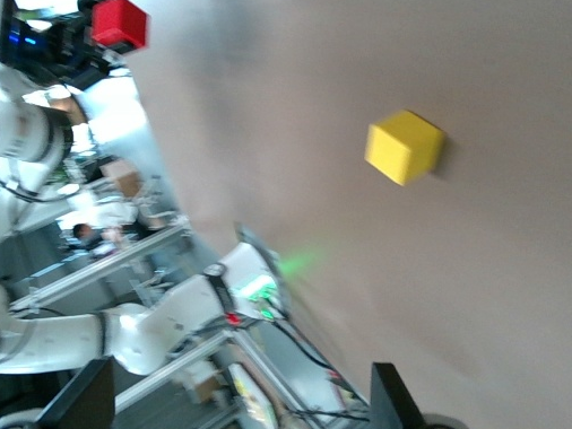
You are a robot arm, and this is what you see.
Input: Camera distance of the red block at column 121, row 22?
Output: 542 mm
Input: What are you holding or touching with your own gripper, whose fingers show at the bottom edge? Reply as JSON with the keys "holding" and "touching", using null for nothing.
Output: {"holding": null, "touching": null}
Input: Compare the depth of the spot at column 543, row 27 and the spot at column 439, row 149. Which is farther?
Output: The spot at column 439, row 149
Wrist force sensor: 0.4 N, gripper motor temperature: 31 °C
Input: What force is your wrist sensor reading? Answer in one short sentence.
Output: My wrist force sensor reads 0.4 N.
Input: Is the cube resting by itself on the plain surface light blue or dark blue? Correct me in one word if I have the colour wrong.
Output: Yellow
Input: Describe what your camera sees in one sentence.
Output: A tilted view shows a yellow cube on a plain pale surface, with white robot arms, a red block at the top left and a cluttered, blurry workspace in the background.
